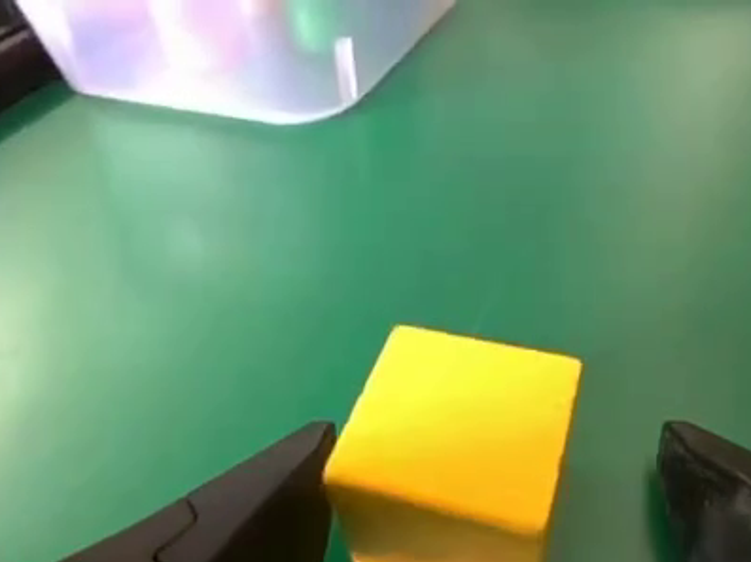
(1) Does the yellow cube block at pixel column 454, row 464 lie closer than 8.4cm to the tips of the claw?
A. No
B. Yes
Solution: B. Yes
